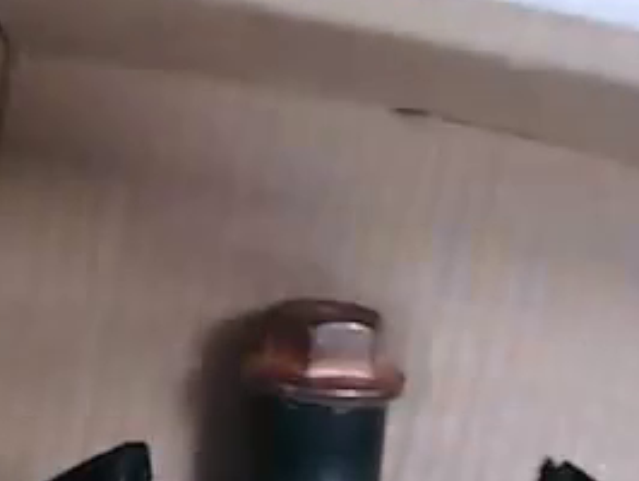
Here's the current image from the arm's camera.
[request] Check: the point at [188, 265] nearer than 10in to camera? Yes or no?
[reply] Yes.
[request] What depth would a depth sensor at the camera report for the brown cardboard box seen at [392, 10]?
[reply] 3.8in.
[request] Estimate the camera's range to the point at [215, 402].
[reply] 5.6in.
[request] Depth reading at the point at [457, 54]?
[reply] 4.0in.
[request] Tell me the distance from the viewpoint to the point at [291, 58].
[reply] 4.6in.
